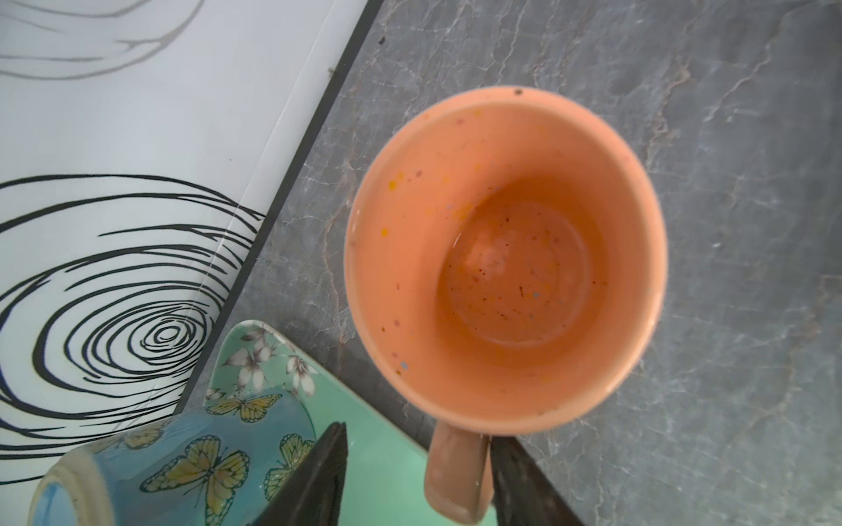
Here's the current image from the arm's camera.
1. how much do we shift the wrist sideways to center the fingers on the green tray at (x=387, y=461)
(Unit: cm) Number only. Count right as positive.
-1.8
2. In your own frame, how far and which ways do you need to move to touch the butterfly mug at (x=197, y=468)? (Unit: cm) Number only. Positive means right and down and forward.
(-11.2, 6.7, 3.2)
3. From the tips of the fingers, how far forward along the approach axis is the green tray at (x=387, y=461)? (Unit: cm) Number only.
5.6
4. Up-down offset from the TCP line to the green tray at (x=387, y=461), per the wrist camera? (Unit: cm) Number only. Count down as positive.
10.2
